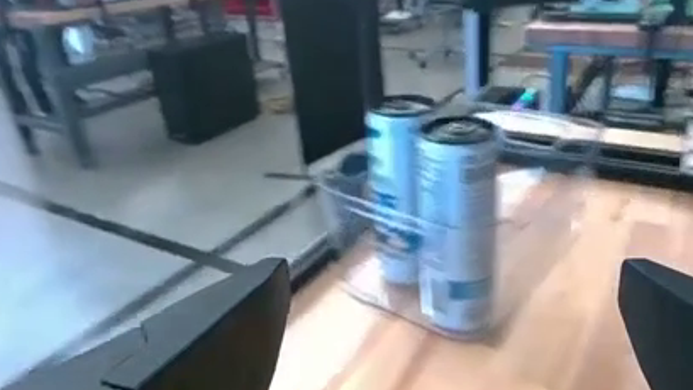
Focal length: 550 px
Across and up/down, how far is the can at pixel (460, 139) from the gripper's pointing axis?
The gripper should go 21 millimeters to the right and 38 millimeters down.
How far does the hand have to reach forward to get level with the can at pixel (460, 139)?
The can at pixel (460, 139): 257 millimeters.
